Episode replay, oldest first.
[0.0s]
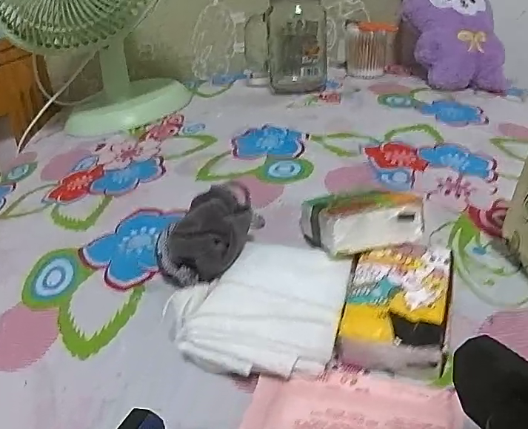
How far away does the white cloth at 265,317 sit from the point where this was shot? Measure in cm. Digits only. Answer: 20
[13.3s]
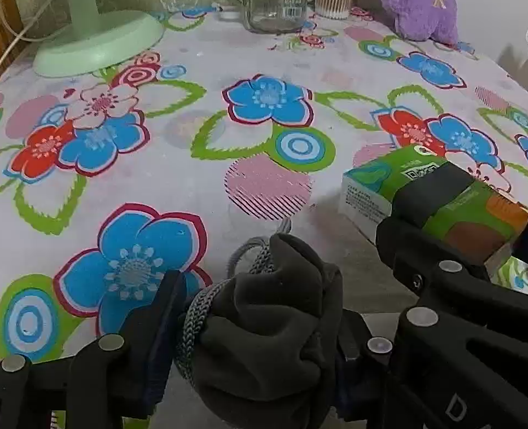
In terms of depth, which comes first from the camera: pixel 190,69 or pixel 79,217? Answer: pixel 79,217
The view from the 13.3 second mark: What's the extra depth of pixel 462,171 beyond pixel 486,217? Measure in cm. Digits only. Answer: 2
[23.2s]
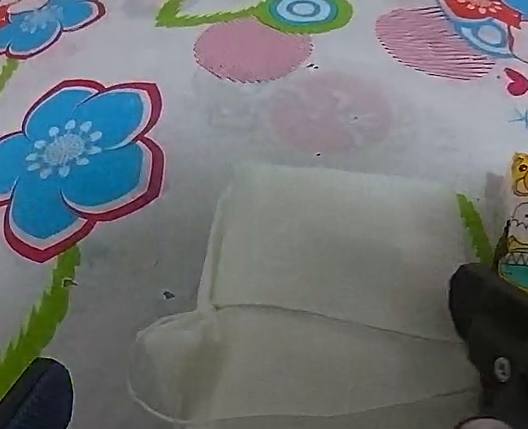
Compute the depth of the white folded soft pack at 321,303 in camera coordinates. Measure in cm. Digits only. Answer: 11
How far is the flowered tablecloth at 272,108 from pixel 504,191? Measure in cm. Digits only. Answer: 9
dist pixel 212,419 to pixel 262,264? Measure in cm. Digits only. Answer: 4
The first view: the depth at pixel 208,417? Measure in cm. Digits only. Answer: 19
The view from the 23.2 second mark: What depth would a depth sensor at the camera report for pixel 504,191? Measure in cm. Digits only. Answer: 16
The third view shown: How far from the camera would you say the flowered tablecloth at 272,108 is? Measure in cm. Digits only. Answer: 19
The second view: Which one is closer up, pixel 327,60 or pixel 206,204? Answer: pixel 206,204
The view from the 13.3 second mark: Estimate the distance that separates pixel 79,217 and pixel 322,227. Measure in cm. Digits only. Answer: 14
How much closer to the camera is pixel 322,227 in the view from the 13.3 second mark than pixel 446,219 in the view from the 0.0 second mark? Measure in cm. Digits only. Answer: 11
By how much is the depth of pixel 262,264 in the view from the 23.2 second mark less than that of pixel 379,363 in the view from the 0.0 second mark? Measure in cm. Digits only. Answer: 7
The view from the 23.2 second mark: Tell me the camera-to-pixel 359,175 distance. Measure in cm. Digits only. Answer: 14
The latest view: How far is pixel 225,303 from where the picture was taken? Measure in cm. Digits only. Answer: 11
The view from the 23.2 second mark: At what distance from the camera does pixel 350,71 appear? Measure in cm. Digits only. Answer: 20
